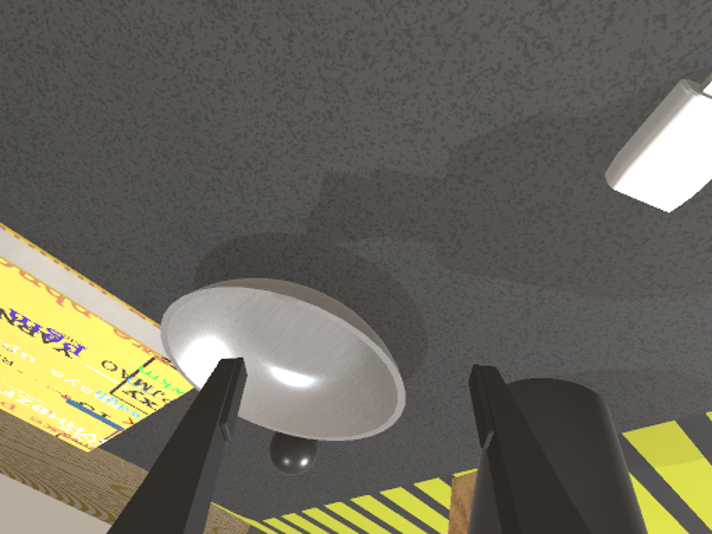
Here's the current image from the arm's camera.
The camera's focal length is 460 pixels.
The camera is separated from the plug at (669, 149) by 11.0 centimeters.
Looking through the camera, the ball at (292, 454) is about 25.3 centimeters away.
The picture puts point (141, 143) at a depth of 15.8 centimeters.
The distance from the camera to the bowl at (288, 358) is 22.2 centimeters.
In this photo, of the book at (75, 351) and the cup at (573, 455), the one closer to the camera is the cup.
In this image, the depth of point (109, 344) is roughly 23.2 centimeters.
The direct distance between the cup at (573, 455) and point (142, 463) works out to 36.7 centimeters.
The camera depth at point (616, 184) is 12.0 centimeters.
